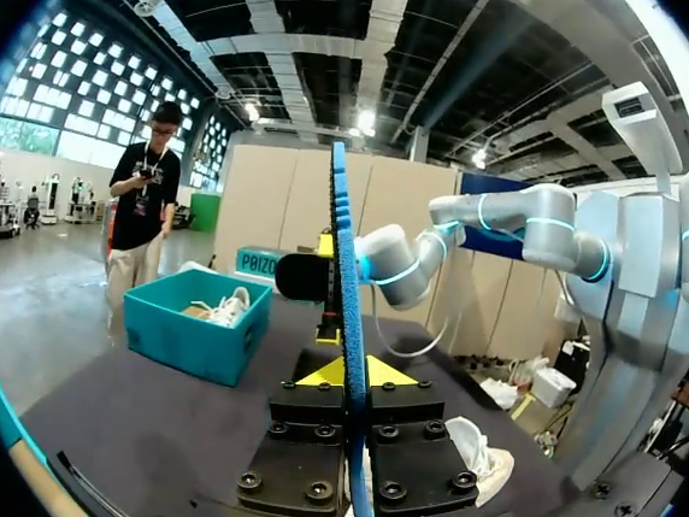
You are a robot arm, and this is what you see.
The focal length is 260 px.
If I'm looking through this camera, how far away is the point at (384, 107)?
1. 4.53 m
2. 3.02 m
3. 6.79 m
Answer:
3
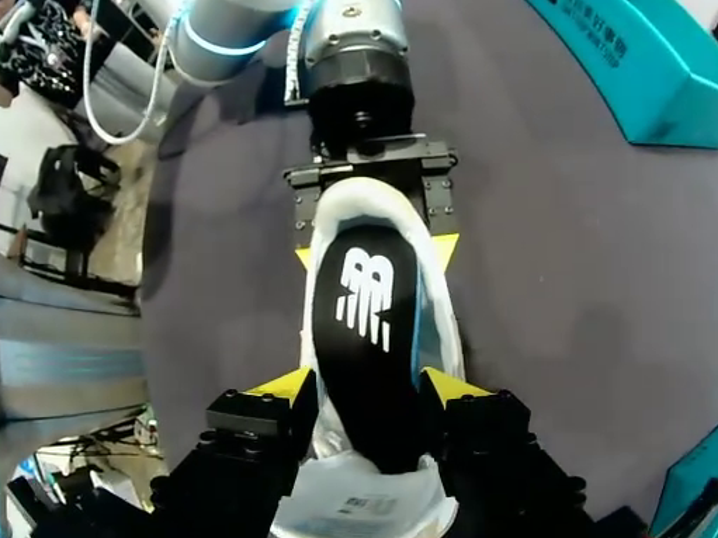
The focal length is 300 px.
If I'm looking through this camera, how far away is the point at (391, 63)?
1. 0.03 m
2. 0.31 m
3. 0.07 m
4. 0.14 m
Answer:
4
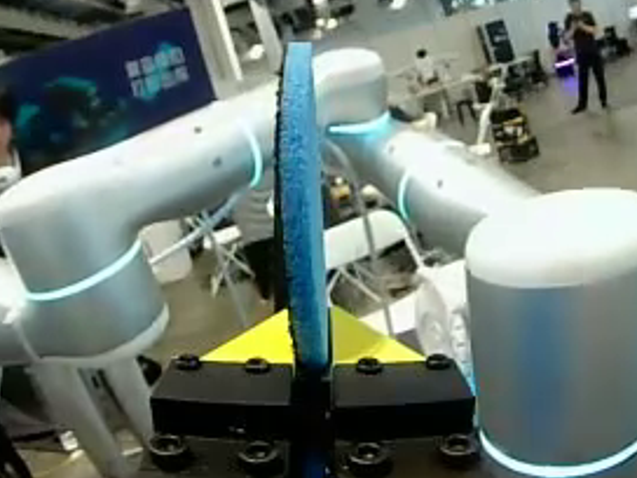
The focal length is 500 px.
If I'm looking through this camera, how far away is the point at (62, 226)?
1. 0.20 m
2. 0.05 m
3. 0.38 m
4. 0.10 m
Answer:
3
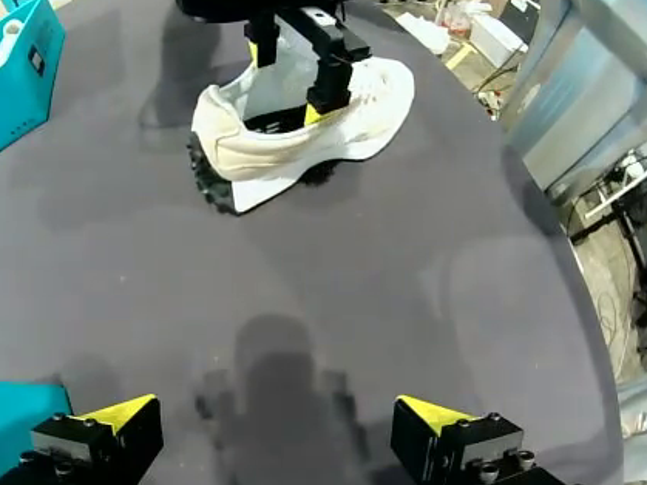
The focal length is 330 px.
If I'm looking through this camera, how far away is the point at (355, 212)?
1. 0.18 m
2. 0.05 m
3. 0.34 m
4. 0.10 m
Answer:
3
